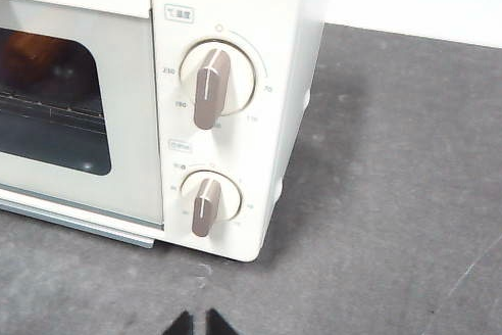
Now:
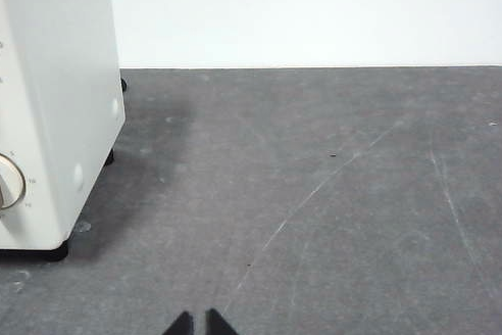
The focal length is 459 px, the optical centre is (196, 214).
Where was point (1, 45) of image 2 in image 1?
[270, 90]
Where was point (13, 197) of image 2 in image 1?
[226, 215]
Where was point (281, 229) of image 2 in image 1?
[468, 273]
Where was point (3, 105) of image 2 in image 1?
[249, 140]
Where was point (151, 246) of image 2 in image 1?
[328, 264]
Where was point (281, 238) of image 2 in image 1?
[468, 285]
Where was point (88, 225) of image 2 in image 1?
hidden
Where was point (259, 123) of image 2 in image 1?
[445, 120]
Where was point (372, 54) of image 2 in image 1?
out of view
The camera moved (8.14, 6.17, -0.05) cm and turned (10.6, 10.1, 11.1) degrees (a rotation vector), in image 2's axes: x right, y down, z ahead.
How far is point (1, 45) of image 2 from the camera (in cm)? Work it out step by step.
In image 1: (270, 90)
Lens distortion: small
With the camera's turn undone = (270, 90) rotated by (-10.6, -10.1, -11.1) degrees = (172, 174)
Parallax in x = 172 - 1 = 171 px
Pixels from centre = 172 - 196 = -24 px
Depth = (focal length * move right - pixels from centre * move ahead) / parallax = (459 * 8.14 - (-24) * (-0.05)) / 171 = (3736.26 - 1.2) / 171 = 3735.06 / 171 = 21.8 cm
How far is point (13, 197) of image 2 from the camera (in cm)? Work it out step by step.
In image 1: (226, 215)
Lens distortion: small
With the camera's turn undone = (226, 215) rotated by (-10.6, -10.1, -11.1) degrees = (153, 303)
Parallax in x = 153 - 13 = 140 px
Pixels from centre = 153 - 196 = -43 px
Depth = (focal length * move right - pixels from centre * move ahead) / parallax = (459 * 8.14 - (-43) * (-0.05)) / 140 = (3736.26 - 2.15) / 140 = 3734.11 / 140 = 26.7 cm
